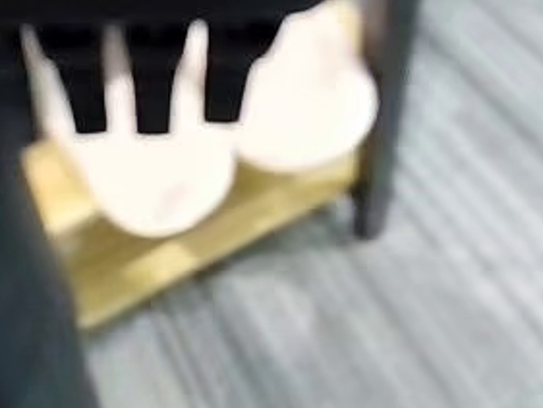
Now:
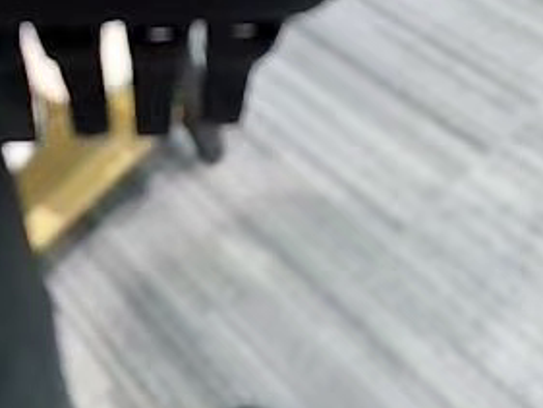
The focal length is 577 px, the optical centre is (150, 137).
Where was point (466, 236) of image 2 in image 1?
out of view
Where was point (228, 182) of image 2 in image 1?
[381, 265]
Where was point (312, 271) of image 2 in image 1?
[454, 390]
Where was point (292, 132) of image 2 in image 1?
[463, 227]
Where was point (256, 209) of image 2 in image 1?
[405, 303]
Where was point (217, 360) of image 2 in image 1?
out of view
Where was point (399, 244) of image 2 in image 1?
out of view
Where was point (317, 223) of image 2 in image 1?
[472, 338]
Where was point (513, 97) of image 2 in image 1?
out of view
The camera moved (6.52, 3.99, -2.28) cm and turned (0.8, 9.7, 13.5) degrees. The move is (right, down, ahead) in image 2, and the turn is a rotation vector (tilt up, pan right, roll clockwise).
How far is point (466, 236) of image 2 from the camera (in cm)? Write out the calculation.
In image 1: out of view, so can't triangulate
Depth ≈ 55.0 cm
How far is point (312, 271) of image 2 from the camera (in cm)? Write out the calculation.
In image 1: (454, 390)
Lens distortion: small
With the camera's turn undone = (454, 390) rotated by (-0.8, -9.7, -13.5) degrees = (387, 318)
Disparity in x = 387 − 312 = 75 px
Pixels from centre = 387 − 150 = 237 px
Depth = (focal length × move right − pixels from centre × move ahead) / disparity = (577 × 6.52 − 237 × (-2.28)) / 75 = (3762.04 − (-540.36)) / 75 = 4302.4 / 75 = 57.4 cm
